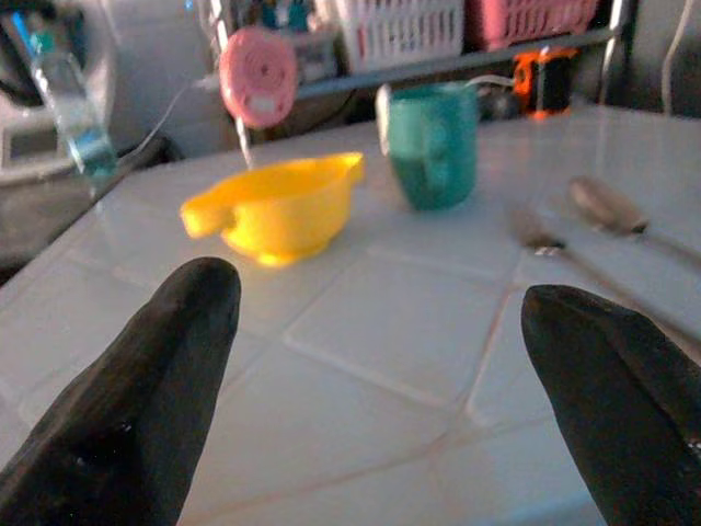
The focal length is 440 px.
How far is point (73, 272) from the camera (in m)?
0.383
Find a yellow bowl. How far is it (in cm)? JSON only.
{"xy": [278, 214], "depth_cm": 28.6}
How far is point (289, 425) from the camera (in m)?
0.190
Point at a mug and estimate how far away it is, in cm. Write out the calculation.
Pixel: (427, 123)
Opposite edges: (383, 149), (476, 144)
Apparent size = sqrt((476 - 383)^2 + (149 - 144)^2) = 93 px
True size ≈ 7.3 cm
Distance = focal length * true size / apparent size = 440 * 7.3 / 93 = 34.5 cm
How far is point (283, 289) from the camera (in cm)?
29.5
